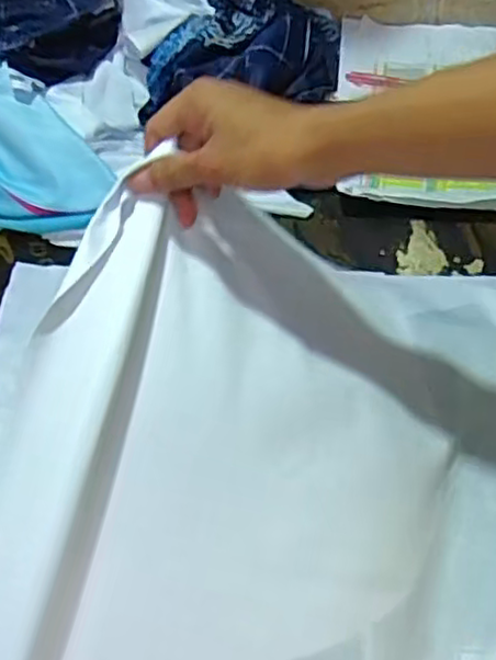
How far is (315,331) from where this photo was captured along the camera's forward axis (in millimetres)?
572

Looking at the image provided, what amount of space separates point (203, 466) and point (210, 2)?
526 mm

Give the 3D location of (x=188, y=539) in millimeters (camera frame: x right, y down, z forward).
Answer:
(-39, 134, 481)

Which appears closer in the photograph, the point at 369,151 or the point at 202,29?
the point at 369,151

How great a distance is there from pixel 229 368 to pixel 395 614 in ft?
0.612

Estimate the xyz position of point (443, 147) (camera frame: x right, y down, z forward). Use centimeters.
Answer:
(10.5, -9.8, 39.4)

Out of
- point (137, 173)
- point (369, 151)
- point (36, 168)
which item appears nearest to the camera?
point (369, 151)

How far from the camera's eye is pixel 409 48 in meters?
0.834

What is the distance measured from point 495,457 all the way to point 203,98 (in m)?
0.338

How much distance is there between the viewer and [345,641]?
46.2cm

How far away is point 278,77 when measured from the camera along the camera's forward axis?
30.42 inches

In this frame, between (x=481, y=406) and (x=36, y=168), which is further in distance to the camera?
(x=36, y=168)

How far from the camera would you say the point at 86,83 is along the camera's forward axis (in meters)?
0.743

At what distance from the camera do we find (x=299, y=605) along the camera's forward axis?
0.468 metres

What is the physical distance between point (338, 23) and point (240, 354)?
0.493 metres

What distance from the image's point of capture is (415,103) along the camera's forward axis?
0.409 meters

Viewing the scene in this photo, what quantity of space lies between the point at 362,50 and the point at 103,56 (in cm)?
29.4

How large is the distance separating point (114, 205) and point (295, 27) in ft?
1.303

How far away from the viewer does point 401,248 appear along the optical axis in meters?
0.694

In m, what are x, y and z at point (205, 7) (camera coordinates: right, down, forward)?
(-0.046, -0.352, 0.779)

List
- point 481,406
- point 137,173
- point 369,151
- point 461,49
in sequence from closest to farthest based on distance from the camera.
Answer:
point 369,151
point 137,173
point 481,406
point 461,49

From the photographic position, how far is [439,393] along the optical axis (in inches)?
23.14
